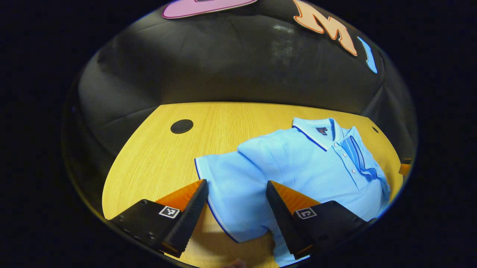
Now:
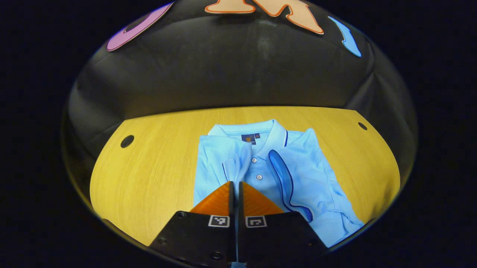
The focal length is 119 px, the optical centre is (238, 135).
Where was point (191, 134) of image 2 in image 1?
[279, 123]
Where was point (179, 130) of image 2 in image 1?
[263, 119]
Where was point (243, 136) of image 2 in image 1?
[317, 128]
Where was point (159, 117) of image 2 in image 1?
[222, 104]
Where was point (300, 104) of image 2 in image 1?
[336, 110]
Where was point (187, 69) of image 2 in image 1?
[271, 63]
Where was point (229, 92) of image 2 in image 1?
[297, 92]
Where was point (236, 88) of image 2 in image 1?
[303, 89]
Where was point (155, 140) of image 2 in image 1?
[237, 126]
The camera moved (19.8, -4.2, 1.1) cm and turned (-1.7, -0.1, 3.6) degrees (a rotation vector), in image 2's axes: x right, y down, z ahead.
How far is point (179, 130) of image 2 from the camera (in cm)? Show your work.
In image 1: (263, 119)
Lens distortion: too large to triangulate
Depth ≈ 26.2 cm
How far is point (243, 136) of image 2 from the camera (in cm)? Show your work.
In image 1: (317, 128)
Lens distortion: too large to triangulate
Depth ≈ 25.2 cm
